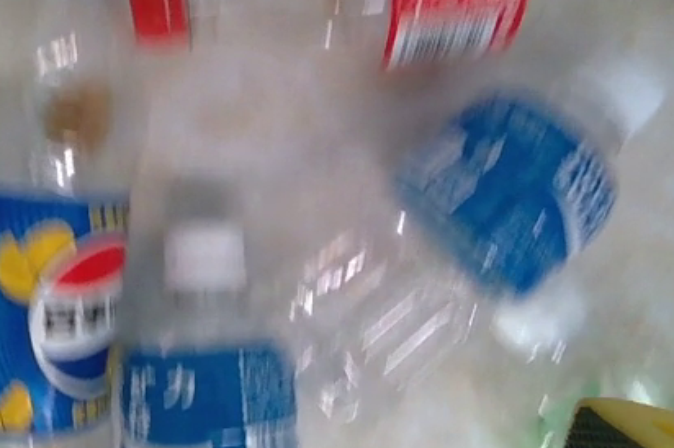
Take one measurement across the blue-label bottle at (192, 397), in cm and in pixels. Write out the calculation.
Physical span ≈ 5.9 cm
Opposite edges: (118, 397), (295, 397)
Span in the image = 295 - 118 = 177 px
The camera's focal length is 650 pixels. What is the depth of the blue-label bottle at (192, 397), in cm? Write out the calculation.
Depth = focal length * physical span / span in the image = 650 * 5.9 / 177 = 21.7 cm
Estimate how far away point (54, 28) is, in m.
0.248
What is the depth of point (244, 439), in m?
0.200
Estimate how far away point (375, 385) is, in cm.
26.4
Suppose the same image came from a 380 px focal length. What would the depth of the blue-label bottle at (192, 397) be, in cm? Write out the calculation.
Depth = focal length * physical span / span in the image = 380 * 5.9 / 177 = 12.7 cm
